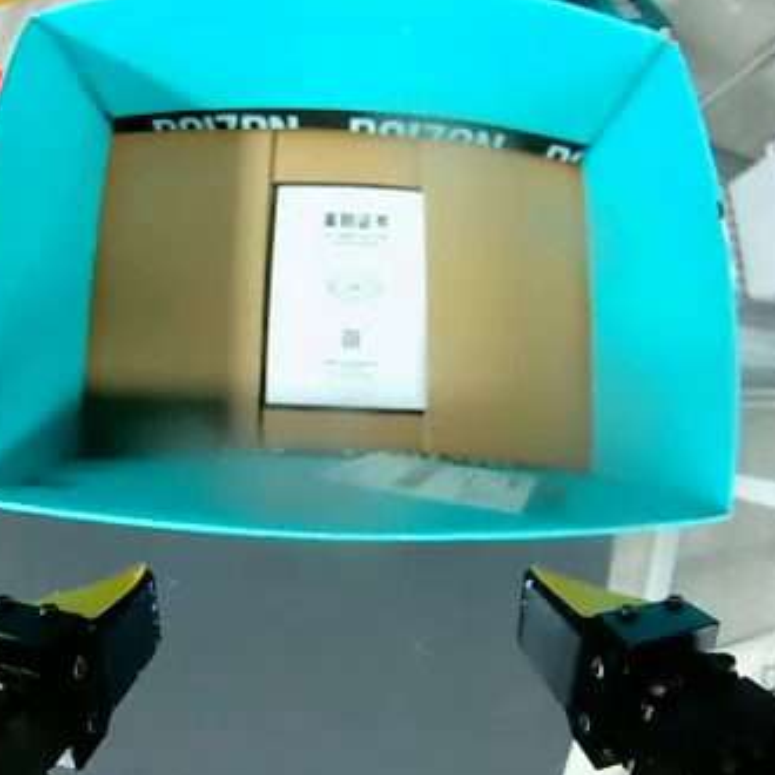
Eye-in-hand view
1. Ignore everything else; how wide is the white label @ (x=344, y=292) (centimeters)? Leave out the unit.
11.2
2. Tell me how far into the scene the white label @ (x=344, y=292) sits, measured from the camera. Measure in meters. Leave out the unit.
0.347
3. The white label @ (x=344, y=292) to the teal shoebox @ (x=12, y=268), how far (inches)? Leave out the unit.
8.8
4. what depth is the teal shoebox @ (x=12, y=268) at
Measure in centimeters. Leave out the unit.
23.4
